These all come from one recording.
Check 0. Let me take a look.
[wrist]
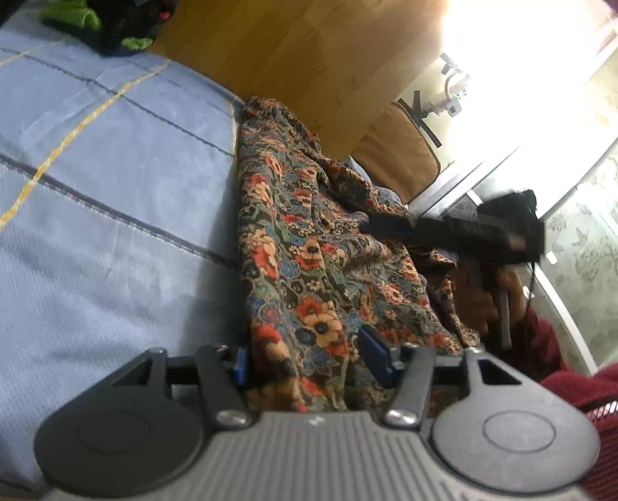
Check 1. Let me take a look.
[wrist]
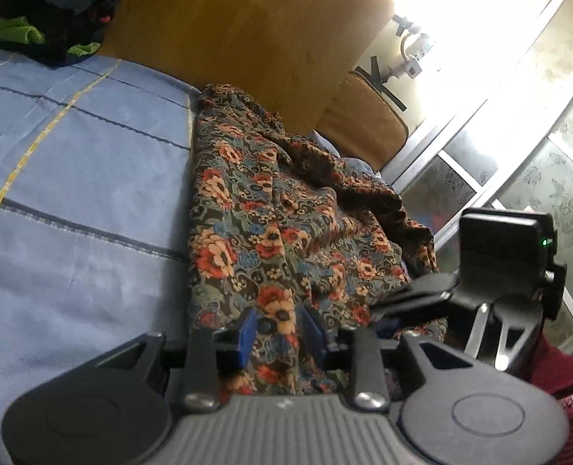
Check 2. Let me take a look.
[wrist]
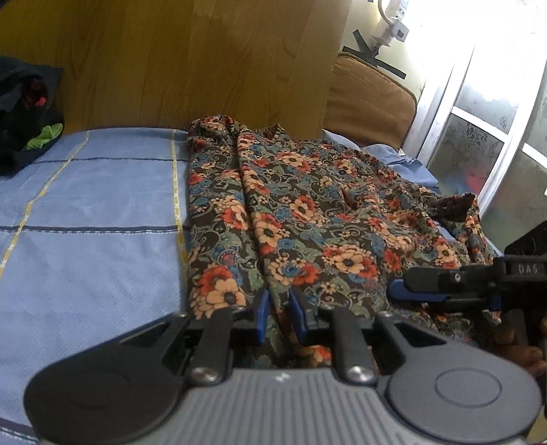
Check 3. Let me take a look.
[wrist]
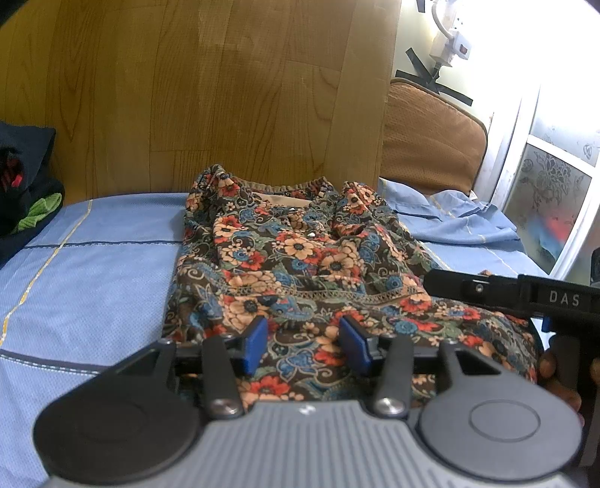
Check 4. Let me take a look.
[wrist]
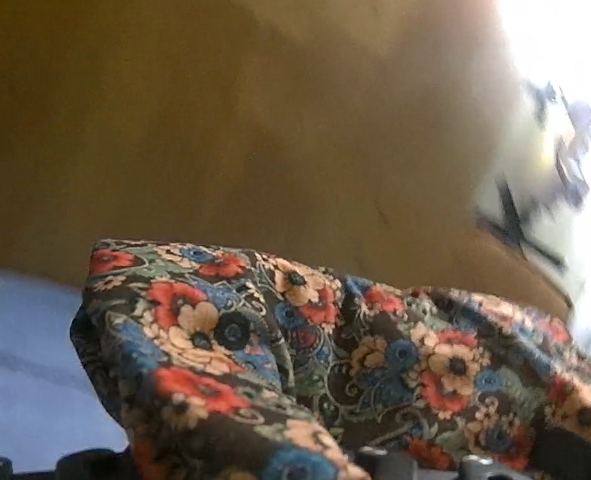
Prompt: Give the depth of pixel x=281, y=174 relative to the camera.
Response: ~491 mm.

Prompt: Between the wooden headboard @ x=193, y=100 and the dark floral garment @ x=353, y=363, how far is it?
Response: ~338 mm.

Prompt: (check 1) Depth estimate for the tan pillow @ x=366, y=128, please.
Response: ~725 mm.

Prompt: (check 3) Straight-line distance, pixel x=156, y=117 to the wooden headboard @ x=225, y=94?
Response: ~103 mm.

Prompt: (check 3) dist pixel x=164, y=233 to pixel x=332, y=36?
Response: ~369 mm.

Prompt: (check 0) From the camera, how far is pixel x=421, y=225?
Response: ~241 mm.

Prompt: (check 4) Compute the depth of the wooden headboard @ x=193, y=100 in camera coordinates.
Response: ~433 mm.

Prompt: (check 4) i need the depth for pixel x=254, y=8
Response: ~417 mm.

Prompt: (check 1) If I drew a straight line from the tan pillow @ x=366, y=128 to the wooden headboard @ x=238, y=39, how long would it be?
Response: ~415 mm.

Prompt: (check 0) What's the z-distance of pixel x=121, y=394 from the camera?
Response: ~57 mm.

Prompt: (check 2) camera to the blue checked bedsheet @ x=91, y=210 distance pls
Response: ~198 mm.

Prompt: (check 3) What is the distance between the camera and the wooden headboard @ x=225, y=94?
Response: ~340 mm.

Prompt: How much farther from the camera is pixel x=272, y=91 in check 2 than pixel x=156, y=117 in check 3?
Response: 141 mm.

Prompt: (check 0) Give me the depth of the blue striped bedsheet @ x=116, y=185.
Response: ~145 mm.

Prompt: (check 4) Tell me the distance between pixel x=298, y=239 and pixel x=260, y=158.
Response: ~100 mm.

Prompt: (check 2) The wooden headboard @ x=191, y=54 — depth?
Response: ~359 mm.

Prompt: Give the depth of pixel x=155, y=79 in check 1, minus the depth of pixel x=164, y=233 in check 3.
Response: 129 mm.

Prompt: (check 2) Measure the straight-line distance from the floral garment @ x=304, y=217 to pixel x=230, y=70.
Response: ~324 mm.

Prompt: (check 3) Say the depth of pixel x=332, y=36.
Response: ~333 mm.

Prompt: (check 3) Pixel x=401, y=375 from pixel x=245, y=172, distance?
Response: ~401 mm.

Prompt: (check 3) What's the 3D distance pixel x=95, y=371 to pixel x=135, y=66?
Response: ~365 mm.

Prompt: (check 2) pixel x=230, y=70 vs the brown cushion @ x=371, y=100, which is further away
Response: The brown cushion @ x=371, y=100.

